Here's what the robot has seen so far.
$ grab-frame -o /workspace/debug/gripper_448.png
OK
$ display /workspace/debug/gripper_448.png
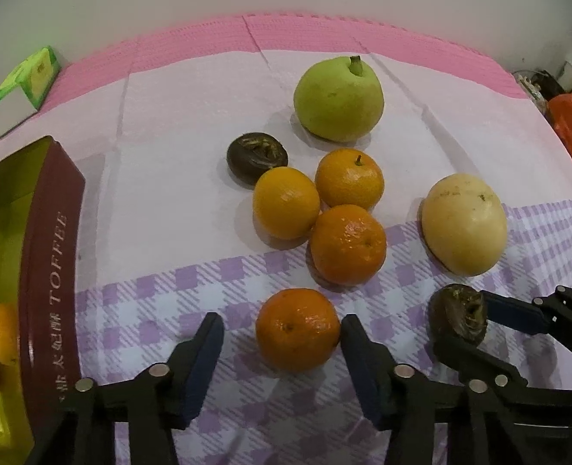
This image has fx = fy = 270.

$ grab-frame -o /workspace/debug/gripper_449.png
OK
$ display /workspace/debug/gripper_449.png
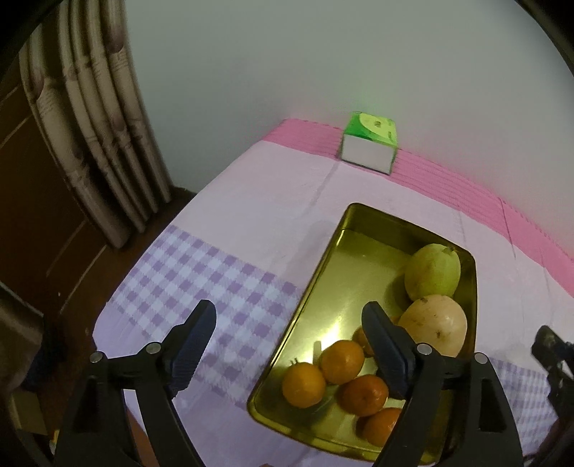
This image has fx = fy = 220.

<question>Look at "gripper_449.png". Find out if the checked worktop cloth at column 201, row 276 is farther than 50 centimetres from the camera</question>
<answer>No.</answer>
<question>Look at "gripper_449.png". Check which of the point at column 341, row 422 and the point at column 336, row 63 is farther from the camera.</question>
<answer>The point at column 336, row 63 is deeper.</answer>
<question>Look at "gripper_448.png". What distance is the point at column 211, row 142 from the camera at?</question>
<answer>18.2 centimetres from the camera.</answer>
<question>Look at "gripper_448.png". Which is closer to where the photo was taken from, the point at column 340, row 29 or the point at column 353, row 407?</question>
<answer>I'd say the point at column 353, row 407.</answer>
